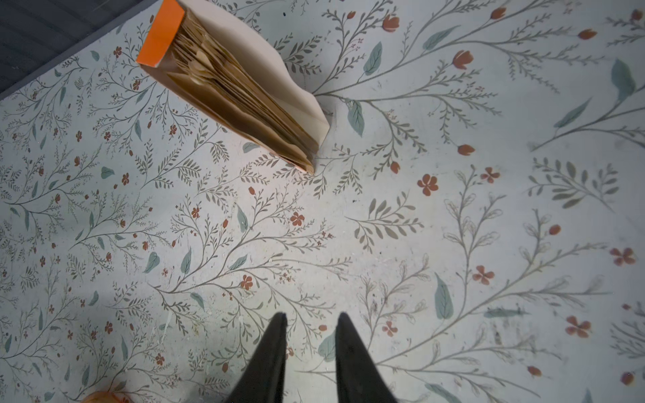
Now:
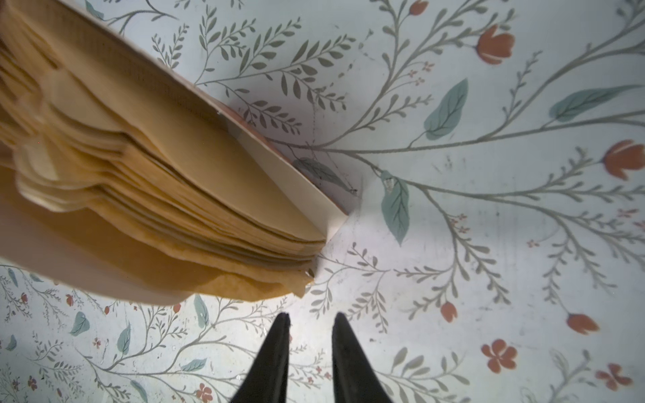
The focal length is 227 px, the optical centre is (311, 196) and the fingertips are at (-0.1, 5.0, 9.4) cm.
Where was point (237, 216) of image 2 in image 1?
[270, 100]
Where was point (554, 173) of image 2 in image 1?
[432, 75]
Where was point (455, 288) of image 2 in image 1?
[395, 152]
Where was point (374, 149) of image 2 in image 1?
[339, 88]
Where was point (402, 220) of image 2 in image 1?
[360, 122]
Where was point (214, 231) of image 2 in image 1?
[260, 106]
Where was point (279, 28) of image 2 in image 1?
[281, 40]
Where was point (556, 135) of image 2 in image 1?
[428, 57]
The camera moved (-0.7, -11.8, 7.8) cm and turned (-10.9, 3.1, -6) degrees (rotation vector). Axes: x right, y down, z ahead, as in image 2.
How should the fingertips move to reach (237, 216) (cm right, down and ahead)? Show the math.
Same point in image 1: (270, 100)
Lens distortion: small
Without the rotation = (270, 100) rotated by (10.9, -3.1, 6) degrees = (266, 37)
Disparity in y = 37 - 216 = -179 px
Pixels from centre = 37 - 196 = -159 px
Depth = (focal length * move down - pixels from centre * move ahead) / disparity = (227 * (-11.8) - (-159) * 7.8) / (-179) = (-2678.6 - (-1240.2)) / (-179) = -1438.4 / (-179) = 8.0 cm
Right of the camera = (x - centre x) * depth / focal length = (237 - 311) * 8.0 / 227 = -2.6 cm
Down from the camera = (y - centre y) * depth / focal length = (216 - 196) * 8.0 / 227 = 0.7 cm
Offset = (right, down, depth) - fingertips = (-2.6, 0.7, 8.0) - (-0.1, 5.0, 9.4) = (-2.5, -4.3, -1.4) cm
Between the fingers? no
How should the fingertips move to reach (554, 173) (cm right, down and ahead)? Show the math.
Same point in image 1: (432, 75)
Lens distortion: small, but non-square pixels can throw off triangulation
Depth ≈ 10.9 cm
Right of the camera = (x - centre x) * depth / focal length = (554 - 311) * 10.9 / 227 = 11.7 cm
Down from the camera = (y - centre y) * depth / focal length = (173 - 196) * 10.9 / 227 = -1.1 cm
Offset = (right, down, depth) - fingertips = (11.7, -1.1, 10.9) - (-0.1, 5.0, 9.4) = (11.8, -6.1, 1.5) cm
Between the fingers? no
